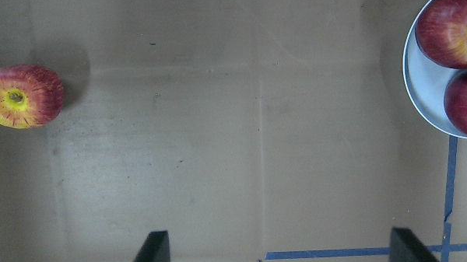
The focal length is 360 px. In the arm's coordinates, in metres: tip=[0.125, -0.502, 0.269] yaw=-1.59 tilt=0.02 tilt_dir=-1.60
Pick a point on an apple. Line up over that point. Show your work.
Apple: pixel (32, 90)
Where the gripper would land: (258, 133)
Offset right in the image: about -0.226 m
Offset up in the image: about 0.062 m
Image right, in the arm's axes = (cos(yaw), sin(yaw)) = (cos(-1.59), sin(-1.59)) = (-0.019, -1.000)
Image up, in the arm's axes = (-sin(yaw), cos(yaw)) = (1.000, -0.019)
Move = offset right * image right + offset up * image up = -0.226 * (-0.019, -1.000) + 0.062 * (1.000, -0.019) = (0.066, 0.225) m
New position = tip + move = (0.125, -0.502) + (0.066, 0.225) = (0.191, -0.277) m
Length of the move = sqrt(0.066^2 + 0.225^2) = 0.234 m
Lined up already (within 0.02 m)? 0.234 >= 0.02, so no
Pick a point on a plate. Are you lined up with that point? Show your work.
Plate: pixel (428, 78)
Where the gripper would land: (258, 133)
Offset right in the image: about 0.198 m
Offset up in the image: about 0.060 m
Image right, in the arm's axes = (cos(yaw), sin(yaw)) = (cos(-1.59), sin(-1.59)) = (-0.019, -1.000)
Image up, in the arm's axes = (-sin(yaw), cos(yaw)) = (1.000, -0.019)
Move = offset right * image right + offset up * image up = 0.198 * (-0.019, -1.000) + 0.060 * (1.000, -0.019) = (0.056, -0.199) m
New position = tip + move = (0.125, -0.502) + (0.056, -0.199) = (0.181, -0.701) m
Length of the move = sqrt(0.056^2 + (-0.199)^2) = 0.207 m
Lined up (within 0.02 m)? 0.207 >= 0.02, so no
